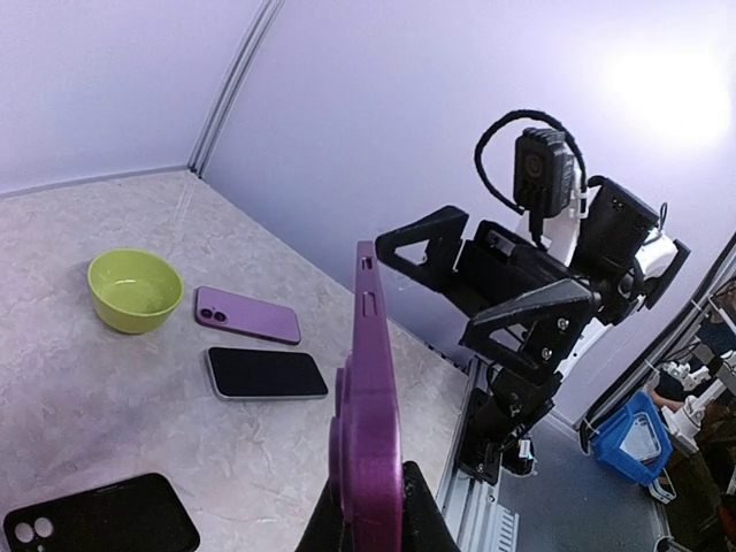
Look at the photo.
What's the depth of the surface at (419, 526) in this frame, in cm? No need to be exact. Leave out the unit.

6

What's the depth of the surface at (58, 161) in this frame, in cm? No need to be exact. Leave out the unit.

51

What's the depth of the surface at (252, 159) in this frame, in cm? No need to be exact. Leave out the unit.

82

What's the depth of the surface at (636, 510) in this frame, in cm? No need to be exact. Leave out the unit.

58

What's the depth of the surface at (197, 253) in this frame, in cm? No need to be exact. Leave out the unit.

58

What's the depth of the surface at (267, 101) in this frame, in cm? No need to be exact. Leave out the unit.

77

